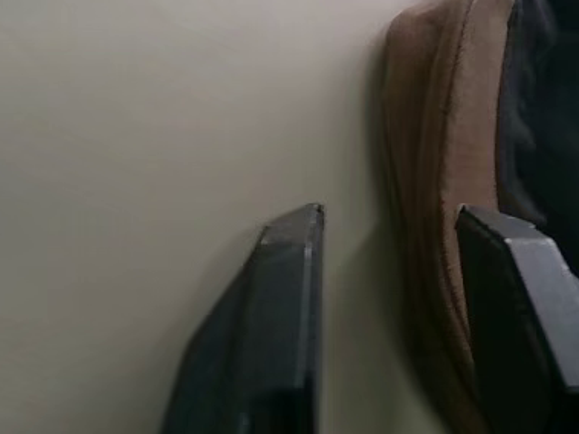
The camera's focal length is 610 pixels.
camera depth of the surface at (310,274): 7 cm
the surface at (199,332) distance to camera: 7 cm
camera-nearest of the surface at (300,310) and the surface at (439,66): the surface at (300,310)
camera distance the surface at (318,181) minus the surface at (115,113): 3 cm
